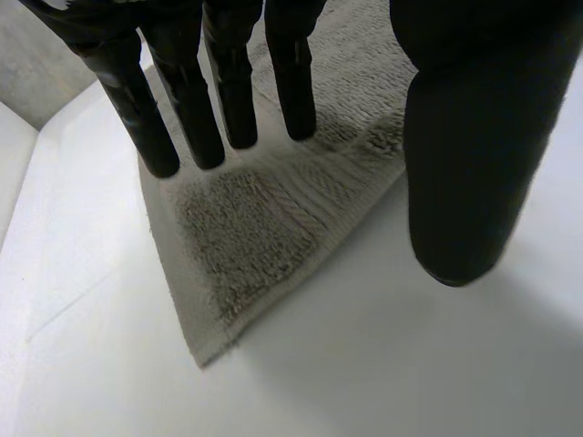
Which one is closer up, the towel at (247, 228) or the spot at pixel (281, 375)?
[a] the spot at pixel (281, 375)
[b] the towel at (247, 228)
[a]
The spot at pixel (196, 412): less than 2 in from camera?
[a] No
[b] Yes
[a]
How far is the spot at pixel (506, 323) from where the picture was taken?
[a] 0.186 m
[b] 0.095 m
[b]
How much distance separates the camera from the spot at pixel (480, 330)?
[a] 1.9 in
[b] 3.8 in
[b]
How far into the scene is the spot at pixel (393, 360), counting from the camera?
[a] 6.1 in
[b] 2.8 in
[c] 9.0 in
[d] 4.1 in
[d]
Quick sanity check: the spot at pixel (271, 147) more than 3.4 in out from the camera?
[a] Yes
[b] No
[a]
